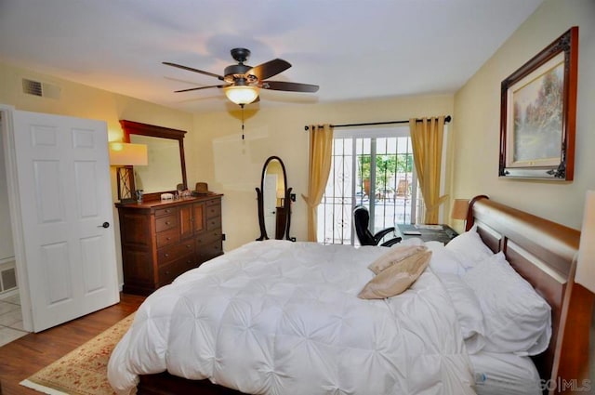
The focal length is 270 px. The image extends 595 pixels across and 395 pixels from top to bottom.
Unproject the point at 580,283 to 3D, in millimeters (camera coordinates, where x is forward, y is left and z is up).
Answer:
(890, -932, -282)

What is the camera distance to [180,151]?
183 inches

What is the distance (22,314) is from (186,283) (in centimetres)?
216

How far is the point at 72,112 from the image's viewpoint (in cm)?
312

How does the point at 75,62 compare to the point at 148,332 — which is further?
the point at 75,62

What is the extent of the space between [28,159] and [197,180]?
261 centimetres

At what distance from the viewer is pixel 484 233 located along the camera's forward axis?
7.68 feet

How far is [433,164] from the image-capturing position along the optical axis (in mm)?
3799

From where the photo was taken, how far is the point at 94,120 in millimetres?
3062

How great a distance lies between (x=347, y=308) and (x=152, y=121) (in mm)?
4012

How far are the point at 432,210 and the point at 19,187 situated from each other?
187 inches

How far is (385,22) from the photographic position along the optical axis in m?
1.97

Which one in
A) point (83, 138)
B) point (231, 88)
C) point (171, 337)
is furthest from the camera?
point (83, 138)

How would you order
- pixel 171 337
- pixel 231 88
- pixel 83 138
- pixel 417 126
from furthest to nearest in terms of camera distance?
1. pixel 417 126
2. pixel 83 138
3. pixel 231 88
4. pixel 171 337

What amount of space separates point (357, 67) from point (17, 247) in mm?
3803

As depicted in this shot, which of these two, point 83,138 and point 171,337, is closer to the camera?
point 171,337

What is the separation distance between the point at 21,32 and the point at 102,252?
7.26 feet

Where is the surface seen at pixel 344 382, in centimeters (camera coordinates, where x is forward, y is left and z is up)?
(136, -24, -93)

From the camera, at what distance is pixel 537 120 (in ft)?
5.73

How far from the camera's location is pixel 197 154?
5.04 metres

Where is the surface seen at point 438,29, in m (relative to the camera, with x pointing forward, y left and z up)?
(2.06, -1.08, 1.29)

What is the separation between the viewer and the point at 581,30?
1.39 meters
